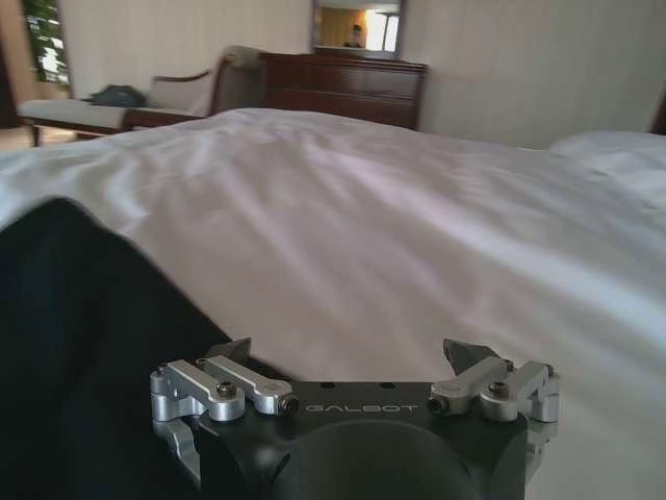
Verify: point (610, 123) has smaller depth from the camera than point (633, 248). no
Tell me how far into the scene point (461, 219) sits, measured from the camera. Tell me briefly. The depth at point (461, 219) is 18.4 in.
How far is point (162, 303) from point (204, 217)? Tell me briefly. As the crow flies, point (162, 303) to point (204, 217) is 7.6 in.
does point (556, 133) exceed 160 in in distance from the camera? no
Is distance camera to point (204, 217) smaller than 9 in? no
